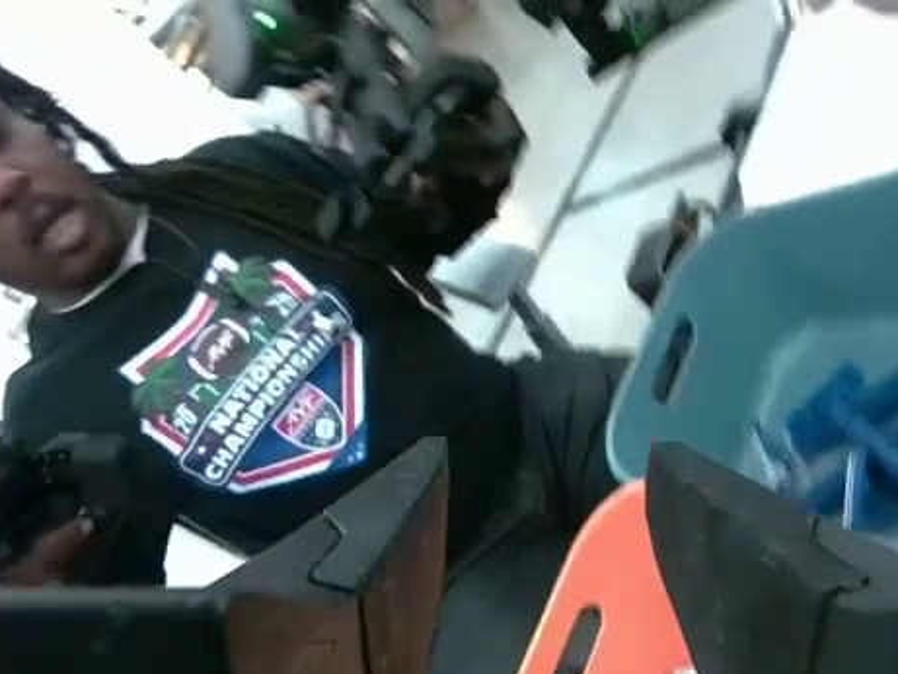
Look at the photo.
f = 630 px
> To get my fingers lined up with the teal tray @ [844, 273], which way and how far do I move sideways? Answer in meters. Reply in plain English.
Measured left/right from the fingertips, the teal tray @ [844, 273] sits 0.144 meters to the right.
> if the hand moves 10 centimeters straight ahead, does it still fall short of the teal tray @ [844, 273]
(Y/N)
Y
